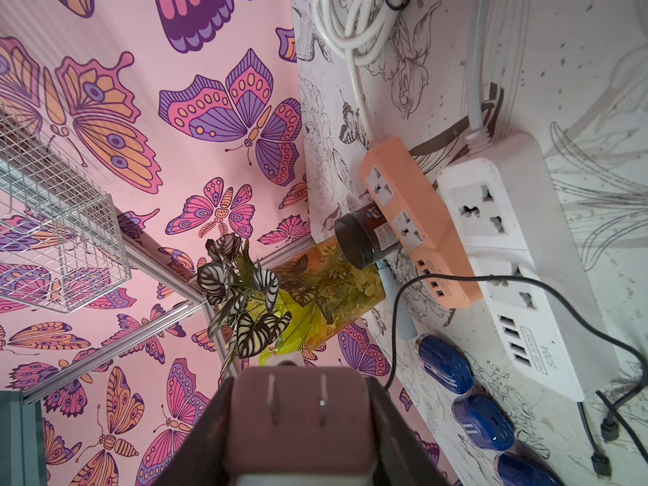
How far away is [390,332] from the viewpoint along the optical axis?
592mm

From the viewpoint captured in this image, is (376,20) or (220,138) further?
(220,138)

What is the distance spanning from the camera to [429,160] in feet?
0.811

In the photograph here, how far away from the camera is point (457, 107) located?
0.199 metres

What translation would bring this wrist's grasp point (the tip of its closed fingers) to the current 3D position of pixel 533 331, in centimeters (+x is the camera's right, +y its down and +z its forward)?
(14.4, 0.5, 9.7)

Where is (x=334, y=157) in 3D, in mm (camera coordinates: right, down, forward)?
(14, -123, 424)

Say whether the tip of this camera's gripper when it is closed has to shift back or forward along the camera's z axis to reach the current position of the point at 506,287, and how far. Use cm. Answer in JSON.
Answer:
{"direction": "forward", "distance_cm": 10.0}

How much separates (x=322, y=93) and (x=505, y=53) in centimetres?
24.7

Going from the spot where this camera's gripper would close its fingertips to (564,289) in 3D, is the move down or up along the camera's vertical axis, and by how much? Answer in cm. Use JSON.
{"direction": "up", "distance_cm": 2.4}

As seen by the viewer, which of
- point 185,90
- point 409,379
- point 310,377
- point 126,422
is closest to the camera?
point 310,377

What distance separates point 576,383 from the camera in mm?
182

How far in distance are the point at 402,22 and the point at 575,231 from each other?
172 mm

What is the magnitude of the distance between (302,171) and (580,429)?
22.37 inches

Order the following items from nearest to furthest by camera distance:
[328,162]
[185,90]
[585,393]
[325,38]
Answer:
[585,393] → [325,38] → [185,90] → [328,162]

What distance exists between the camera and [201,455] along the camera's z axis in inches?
2.45

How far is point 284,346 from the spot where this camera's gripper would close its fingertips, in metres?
0.377

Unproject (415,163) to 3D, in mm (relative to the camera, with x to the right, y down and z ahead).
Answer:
(84, -70, 264)

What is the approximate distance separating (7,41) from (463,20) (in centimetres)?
41.7

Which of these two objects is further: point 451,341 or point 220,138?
point 220,138

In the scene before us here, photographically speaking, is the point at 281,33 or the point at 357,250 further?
the point at 281,33

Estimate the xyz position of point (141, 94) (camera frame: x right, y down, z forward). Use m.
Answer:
(-0.249, -0.188, 0.347)

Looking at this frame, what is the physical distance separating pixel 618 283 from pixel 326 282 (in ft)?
1.118

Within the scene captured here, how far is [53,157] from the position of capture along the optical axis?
13.37 inches

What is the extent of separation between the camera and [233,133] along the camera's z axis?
0.470 m

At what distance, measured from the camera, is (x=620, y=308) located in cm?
17.1

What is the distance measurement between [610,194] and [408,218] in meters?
0.131

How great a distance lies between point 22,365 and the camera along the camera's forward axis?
2.111 feet
